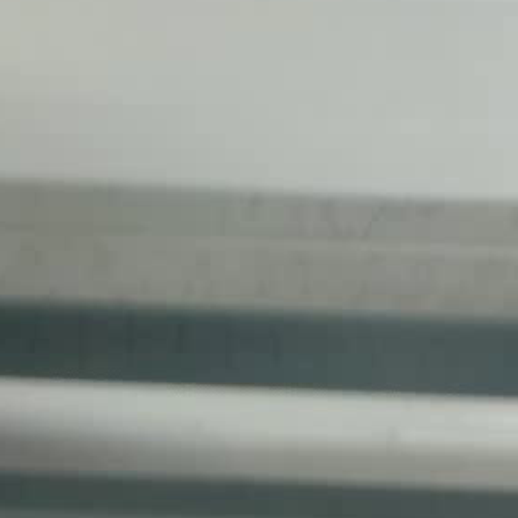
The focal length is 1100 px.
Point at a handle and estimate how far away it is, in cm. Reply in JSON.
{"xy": [156, 427], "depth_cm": 24.5}
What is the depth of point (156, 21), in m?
0.274
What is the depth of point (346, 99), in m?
0.266
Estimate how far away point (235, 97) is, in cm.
26.5
